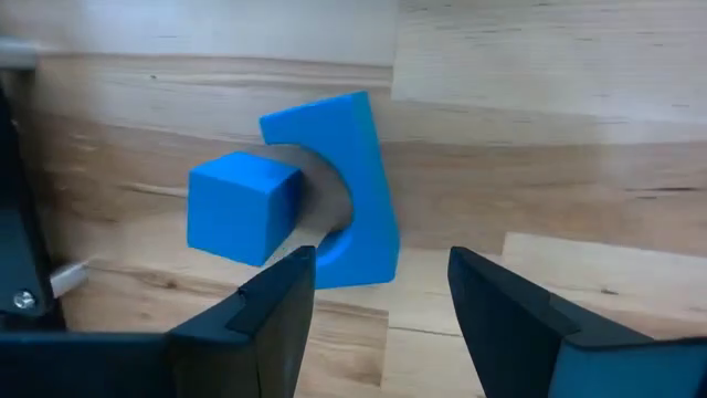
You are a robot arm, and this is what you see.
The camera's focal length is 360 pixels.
Input: Report the depth value at the blue cube at (244, 207).
[A] 120 mm
[B] 83 mm
Output: [A]
Input: Report the depth value at the blue arch block at (359, 189).
[A] 71 mm
[B] 111 mm
Output: [B]
Input: How far should the jaws open to grab the blue cube at (244, 207)?
[A] 43 mm
[B] 5 mm
[C] 10 mm
[D] 20 mm
Output: [A]
